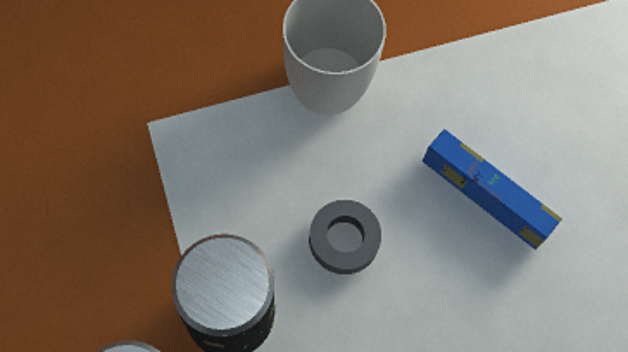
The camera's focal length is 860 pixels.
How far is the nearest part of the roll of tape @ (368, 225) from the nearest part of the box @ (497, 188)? about 7 cm
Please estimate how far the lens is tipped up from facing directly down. about 20°
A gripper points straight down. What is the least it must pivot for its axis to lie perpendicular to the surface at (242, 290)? about 0°
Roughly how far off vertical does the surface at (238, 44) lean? about 90°
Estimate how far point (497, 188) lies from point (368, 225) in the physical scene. about 11 cm
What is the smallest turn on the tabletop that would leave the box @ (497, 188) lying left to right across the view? about 41°
